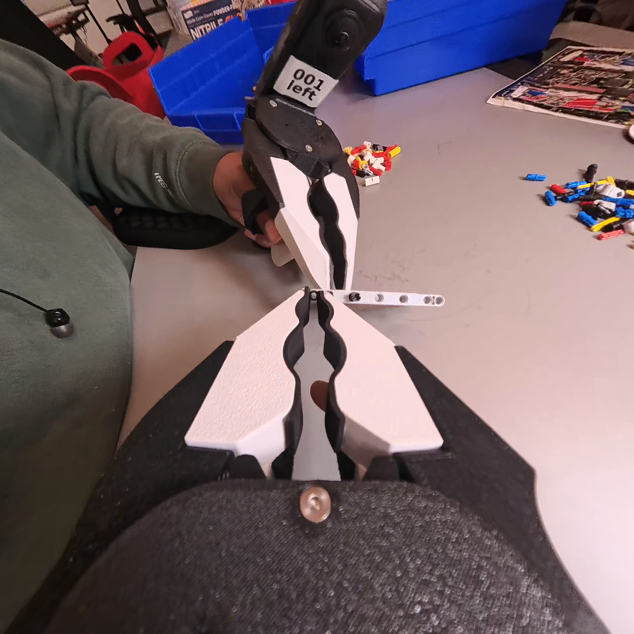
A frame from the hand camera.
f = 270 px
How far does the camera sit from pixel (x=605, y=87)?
32.9 cm.

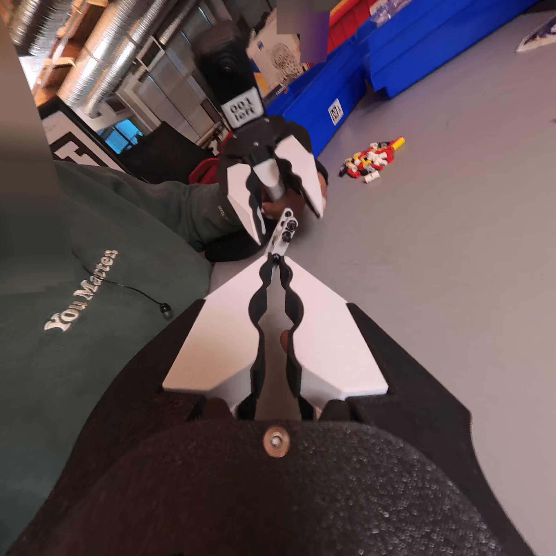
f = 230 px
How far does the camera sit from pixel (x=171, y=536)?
3.8 cm.

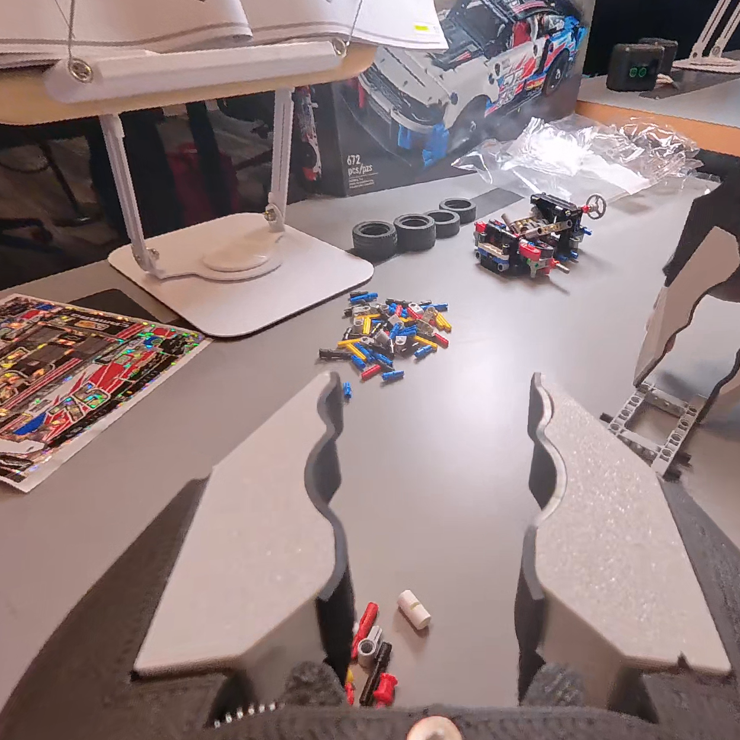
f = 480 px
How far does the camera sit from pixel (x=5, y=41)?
29.6 cm.

